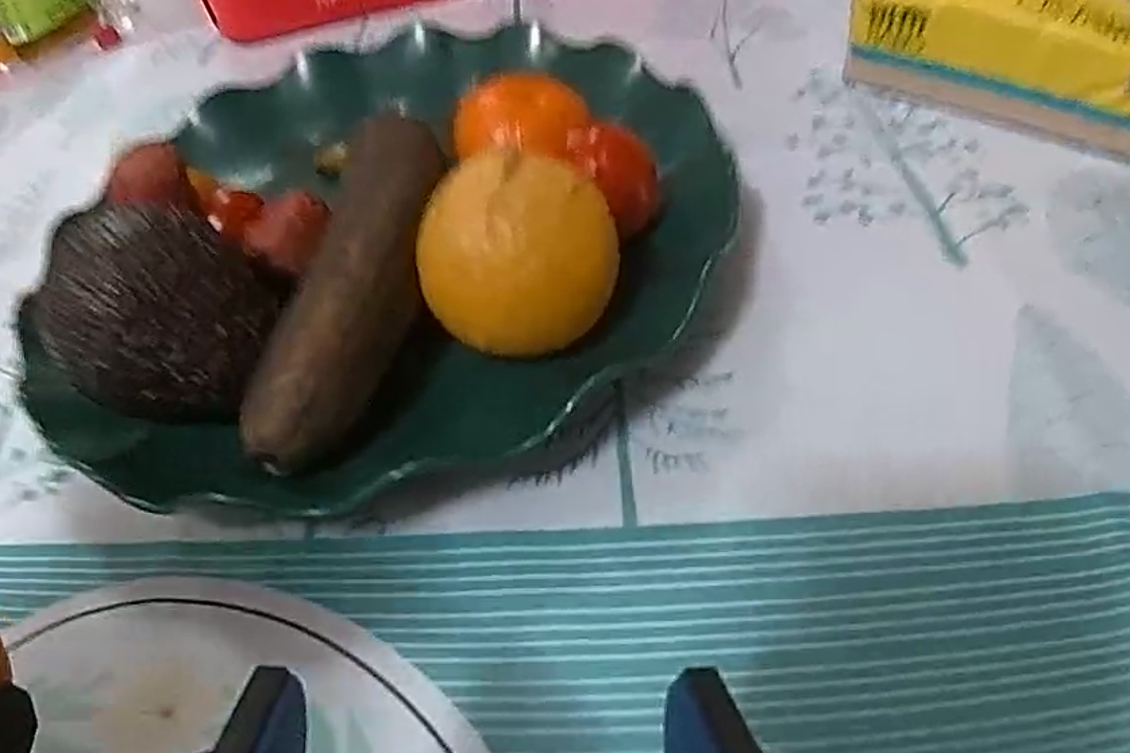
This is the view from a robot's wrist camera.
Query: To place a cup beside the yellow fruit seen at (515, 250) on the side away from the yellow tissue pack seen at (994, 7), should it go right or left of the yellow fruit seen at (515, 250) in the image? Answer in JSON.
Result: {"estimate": "left"}
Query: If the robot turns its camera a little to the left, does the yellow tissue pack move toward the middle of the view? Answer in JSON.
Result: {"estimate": "no"}
